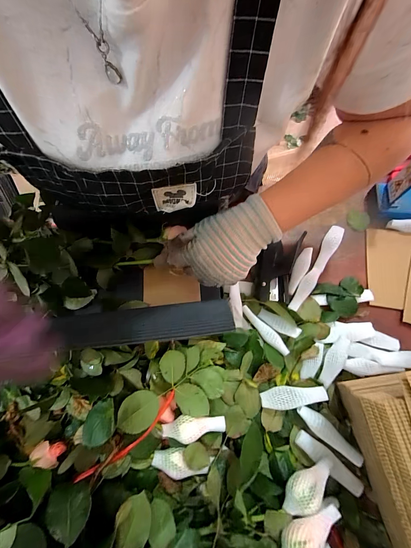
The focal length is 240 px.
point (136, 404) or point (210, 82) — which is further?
point (136, 404)

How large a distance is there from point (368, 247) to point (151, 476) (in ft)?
1.605

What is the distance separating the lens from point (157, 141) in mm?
199

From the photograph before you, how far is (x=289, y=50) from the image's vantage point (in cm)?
17.2

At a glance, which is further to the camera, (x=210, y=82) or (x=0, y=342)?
(x=210, y=82)

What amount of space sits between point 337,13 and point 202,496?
48.2 centimetres

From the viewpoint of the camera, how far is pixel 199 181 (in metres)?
0.227

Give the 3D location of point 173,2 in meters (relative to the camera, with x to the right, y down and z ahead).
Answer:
(-0.020, -0.162, 0.139)

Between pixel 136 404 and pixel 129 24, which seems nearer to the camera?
pixel 129 24

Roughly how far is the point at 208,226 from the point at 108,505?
348 mm

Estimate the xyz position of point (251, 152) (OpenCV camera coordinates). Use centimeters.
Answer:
(4.1, -11.1, 22.3)

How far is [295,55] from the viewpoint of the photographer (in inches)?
6.88

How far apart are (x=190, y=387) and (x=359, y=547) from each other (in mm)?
268

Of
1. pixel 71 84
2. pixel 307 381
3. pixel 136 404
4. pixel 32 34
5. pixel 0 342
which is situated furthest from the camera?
pixel 307 381

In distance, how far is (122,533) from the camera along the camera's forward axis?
0.853 ft

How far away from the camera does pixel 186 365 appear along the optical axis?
339mm

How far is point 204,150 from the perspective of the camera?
0.682 feet

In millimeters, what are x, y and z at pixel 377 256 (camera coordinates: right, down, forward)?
(294, -31, 443)

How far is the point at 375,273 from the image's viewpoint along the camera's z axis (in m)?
0.431

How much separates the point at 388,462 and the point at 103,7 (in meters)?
0.421

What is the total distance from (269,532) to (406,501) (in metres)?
0.141

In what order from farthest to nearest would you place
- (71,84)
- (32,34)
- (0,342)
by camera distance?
(71,84)
(32,34)
(0,342)

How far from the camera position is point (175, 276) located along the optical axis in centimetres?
34.3
